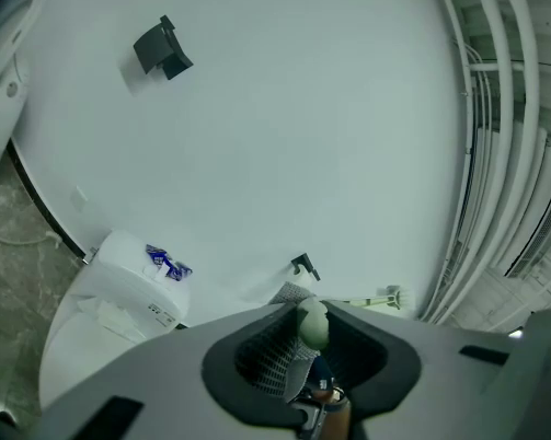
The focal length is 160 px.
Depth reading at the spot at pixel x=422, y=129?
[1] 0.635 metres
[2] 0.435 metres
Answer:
1
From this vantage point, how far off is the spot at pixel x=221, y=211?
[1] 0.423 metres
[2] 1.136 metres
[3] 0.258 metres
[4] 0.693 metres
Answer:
4
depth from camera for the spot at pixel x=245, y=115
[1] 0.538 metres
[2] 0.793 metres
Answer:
1
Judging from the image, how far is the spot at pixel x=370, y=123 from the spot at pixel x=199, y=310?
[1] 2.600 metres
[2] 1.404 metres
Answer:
2
